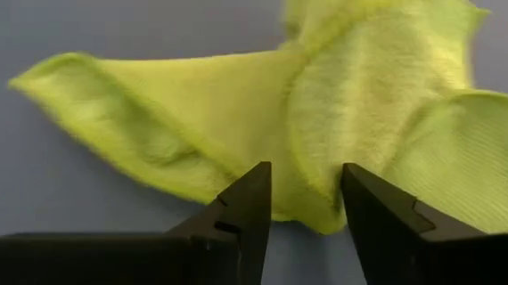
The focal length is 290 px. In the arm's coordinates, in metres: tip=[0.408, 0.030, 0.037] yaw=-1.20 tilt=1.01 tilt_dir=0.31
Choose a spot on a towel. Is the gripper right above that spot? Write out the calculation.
Towel: pixel (307, 198)
Where the gripper would land: (302, 179)
Gap right in the image ≈ 0.004 m
Gap up in the image ≈ -0.005 m
Image right, in the arm's axes = (cos(yaw), sin(yaw)) = (cos(-1.20), sin(-1.20)) = (0.362, -0.932)
Image up, in the arm's axes = (-sin(yaw), cos(yaw)) = (0.932, 0.362)
Move = gap right × image right + gap up × image up = 0.004 × (0.362, -0.932) + (-0.005) × (0.932, 0.362) = (-0.003, -0.006) m
Goal = tip + move = (0.408, 0.030) + (-0.003, -0.006) = (0.405, 0.024) m
Distance to move = √((-0.003)² + (-0.006)²) = 0.007 m
Lined up (within 0.02 m)? 0.007 < 0.02, so yes
